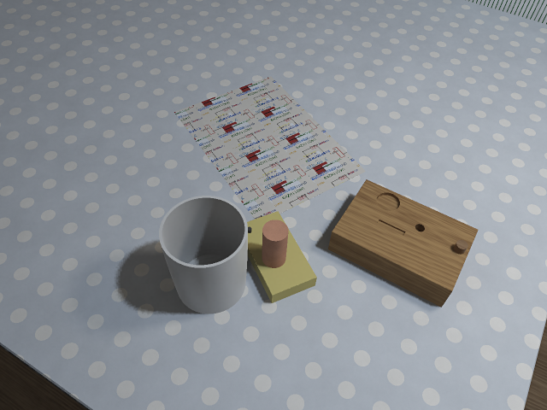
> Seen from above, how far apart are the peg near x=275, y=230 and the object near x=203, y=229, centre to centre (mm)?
90
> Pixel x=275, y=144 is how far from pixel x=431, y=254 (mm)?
329
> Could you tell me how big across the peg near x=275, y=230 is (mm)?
33
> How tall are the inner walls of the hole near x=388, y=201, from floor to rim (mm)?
6
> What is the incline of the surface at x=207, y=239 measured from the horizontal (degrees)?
88
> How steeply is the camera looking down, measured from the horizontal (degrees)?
52
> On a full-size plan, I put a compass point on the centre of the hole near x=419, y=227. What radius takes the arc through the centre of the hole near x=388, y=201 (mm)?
60
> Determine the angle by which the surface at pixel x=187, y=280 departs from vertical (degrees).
2
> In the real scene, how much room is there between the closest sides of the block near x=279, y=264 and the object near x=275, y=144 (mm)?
4
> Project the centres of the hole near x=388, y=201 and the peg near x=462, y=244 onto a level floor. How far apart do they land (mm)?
118
